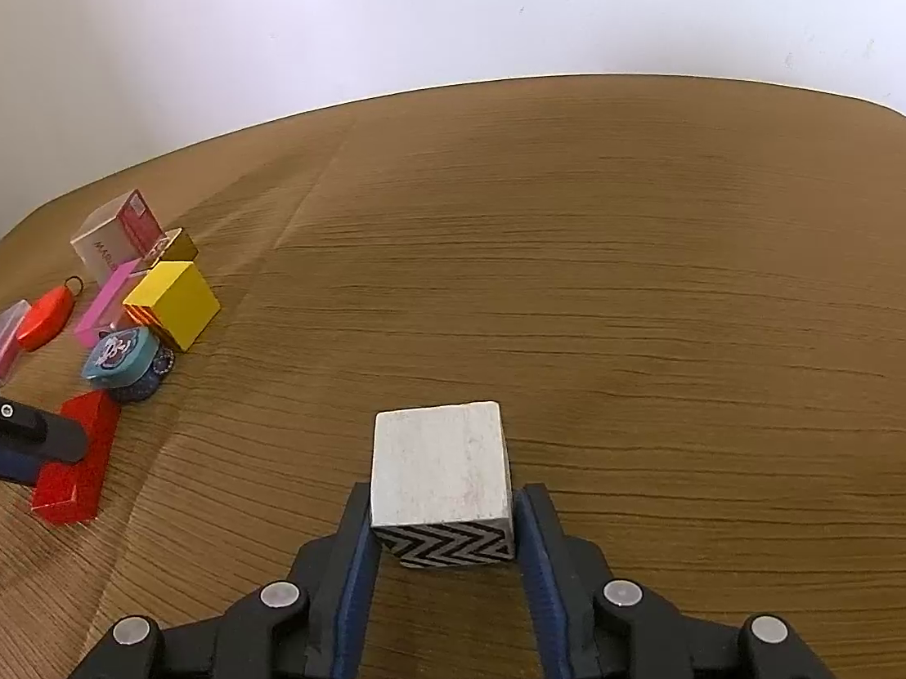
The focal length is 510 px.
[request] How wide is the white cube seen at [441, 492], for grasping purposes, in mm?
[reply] approx. 28 millimeters
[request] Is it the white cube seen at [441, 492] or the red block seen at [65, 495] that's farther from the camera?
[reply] the red block
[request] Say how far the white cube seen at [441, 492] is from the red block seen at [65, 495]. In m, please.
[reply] approx. 0.141 meters
